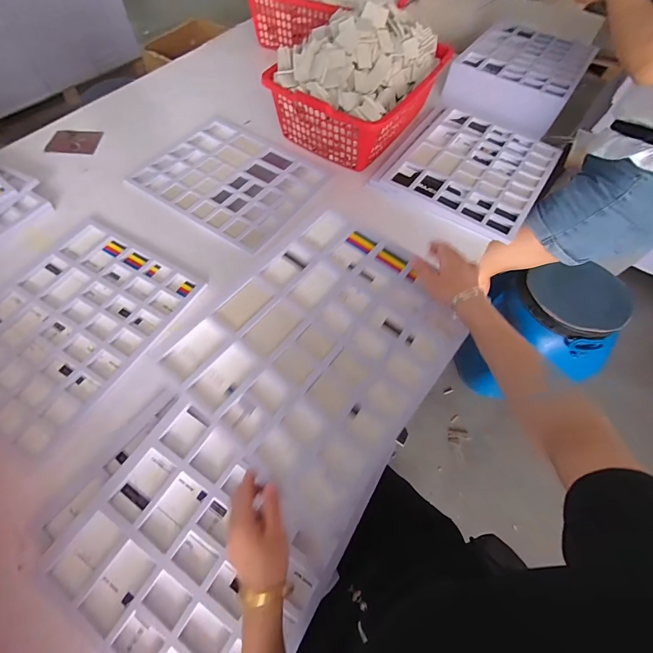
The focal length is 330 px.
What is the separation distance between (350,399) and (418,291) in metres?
0.218

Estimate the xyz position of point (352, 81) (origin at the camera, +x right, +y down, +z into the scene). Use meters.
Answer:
(0.062, -0.583, 0.783)

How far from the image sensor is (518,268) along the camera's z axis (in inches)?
39.01

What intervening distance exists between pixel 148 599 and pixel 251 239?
652mm

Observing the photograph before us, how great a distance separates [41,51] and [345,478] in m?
2.619

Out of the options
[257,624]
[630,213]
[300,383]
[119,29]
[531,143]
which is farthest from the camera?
[119,29]

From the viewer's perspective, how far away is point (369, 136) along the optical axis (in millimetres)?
789

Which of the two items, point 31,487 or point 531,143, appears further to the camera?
point 531,143

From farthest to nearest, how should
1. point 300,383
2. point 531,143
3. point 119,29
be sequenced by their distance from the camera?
point 119,29 → point 531,143 → point 300,383

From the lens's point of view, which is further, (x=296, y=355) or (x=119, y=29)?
(x=119, y=29)

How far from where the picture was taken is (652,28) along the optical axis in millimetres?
612

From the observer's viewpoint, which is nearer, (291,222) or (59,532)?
(59,532)

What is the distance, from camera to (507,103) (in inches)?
39.26

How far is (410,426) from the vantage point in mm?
1298

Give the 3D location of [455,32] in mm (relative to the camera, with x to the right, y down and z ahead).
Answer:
(485, -1110, 1251)

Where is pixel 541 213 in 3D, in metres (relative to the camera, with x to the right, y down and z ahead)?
(0.544, -0.287, 0.857)

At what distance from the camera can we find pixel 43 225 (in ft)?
2.402

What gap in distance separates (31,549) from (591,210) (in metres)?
1.246

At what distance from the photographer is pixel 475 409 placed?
4.205 ft

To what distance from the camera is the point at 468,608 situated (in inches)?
21.58

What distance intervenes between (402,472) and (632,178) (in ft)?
3.520

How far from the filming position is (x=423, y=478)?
1245 mm

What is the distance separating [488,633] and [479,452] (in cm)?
77.3
